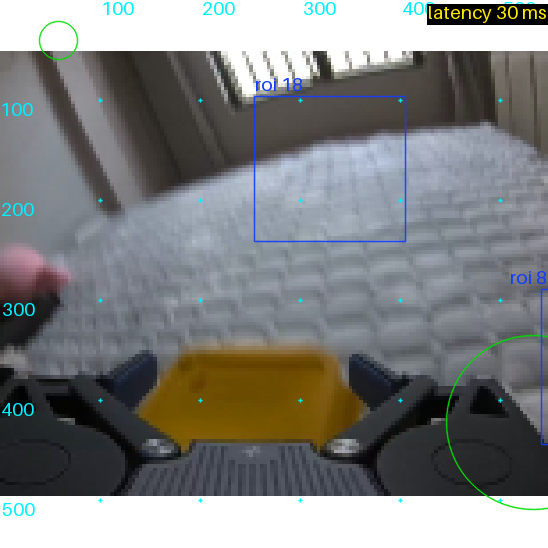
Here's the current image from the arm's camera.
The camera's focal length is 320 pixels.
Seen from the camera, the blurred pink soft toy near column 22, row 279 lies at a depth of 78.5cm.
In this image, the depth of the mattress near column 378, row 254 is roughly 50.7cm.
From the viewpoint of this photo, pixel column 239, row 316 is 48.4cm away.
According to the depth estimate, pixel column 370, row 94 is 165.1cm from the camera.
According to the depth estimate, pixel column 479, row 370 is 27.1cm from the camera.
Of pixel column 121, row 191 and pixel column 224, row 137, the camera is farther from pixel column 224, row 137.
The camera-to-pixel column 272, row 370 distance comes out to 27.7cm.
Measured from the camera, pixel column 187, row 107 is 183.7cm away.
